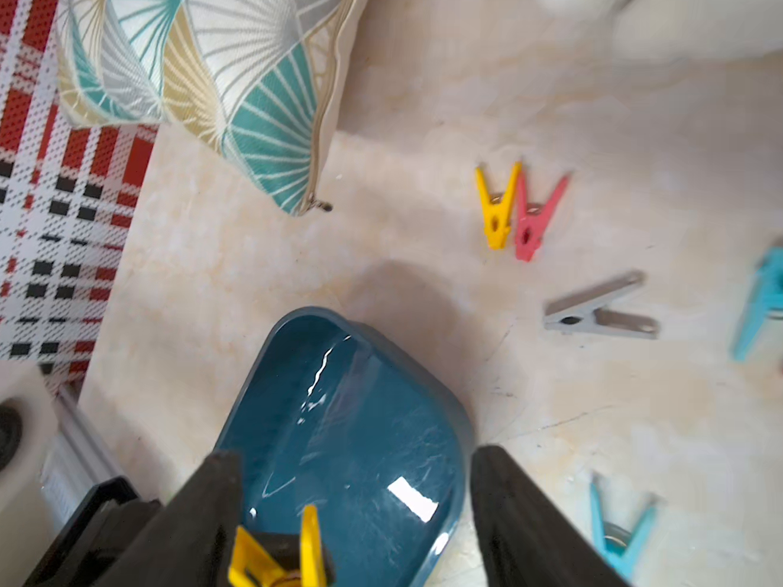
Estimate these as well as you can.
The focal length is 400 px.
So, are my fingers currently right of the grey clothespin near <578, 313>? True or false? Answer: false
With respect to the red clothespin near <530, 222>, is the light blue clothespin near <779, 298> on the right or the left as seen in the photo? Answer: right
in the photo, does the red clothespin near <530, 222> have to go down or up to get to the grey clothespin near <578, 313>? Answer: down
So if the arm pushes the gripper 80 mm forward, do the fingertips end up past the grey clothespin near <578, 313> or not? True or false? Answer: false
